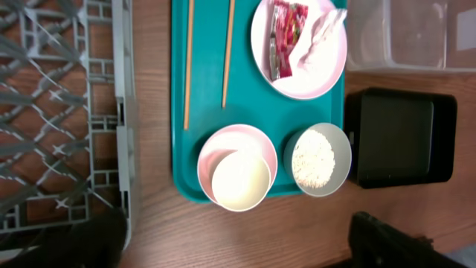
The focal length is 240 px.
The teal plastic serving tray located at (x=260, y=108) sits 314 millimeters from the gripper's fingertips.
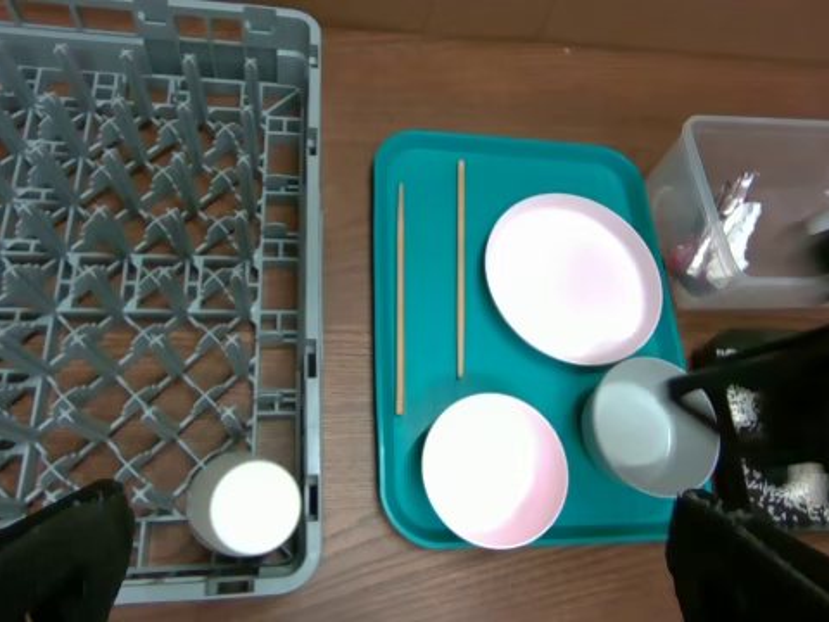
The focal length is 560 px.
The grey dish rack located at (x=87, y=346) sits 416 millimeters from the gripper's fingertips.
